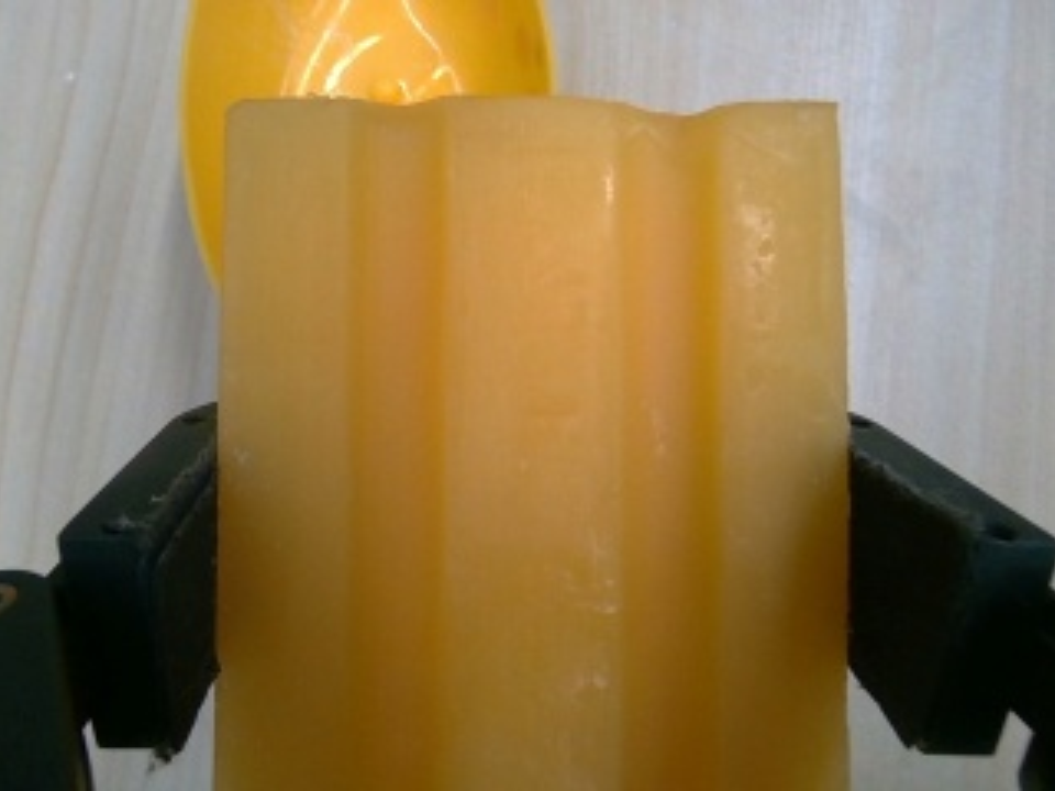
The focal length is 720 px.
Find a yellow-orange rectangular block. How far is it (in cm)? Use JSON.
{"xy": [532, 387], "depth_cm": 7.3}
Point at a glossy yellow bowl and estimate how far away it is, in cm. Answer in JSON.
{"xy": [387, 51], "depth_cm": 18.8}
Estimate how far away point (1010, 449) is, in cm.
18.5
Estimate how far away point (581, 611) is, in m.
0.073
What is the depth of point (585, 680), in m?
0.073
